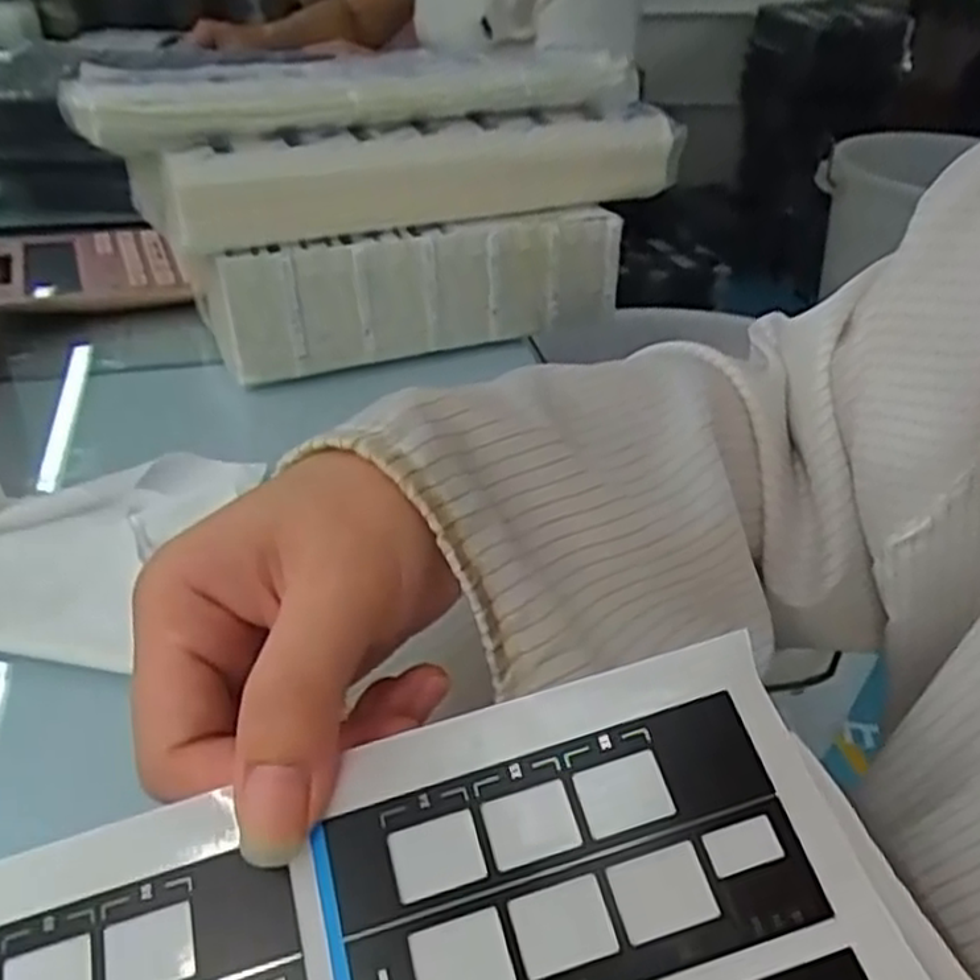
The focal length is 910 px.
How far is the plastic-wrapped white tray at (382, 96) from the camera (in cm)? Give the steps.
Opposite edges: (57, 99), (633, 74)
Physical size ≈ 30.6 cm
Size in pixels = sqrt((633 - 57)^2 + (99 - 74)^2) = 577 px
Distance from the camera = focal length * physical size / size in pixels = 910 * 30.6 / 577 = 48.3 cm
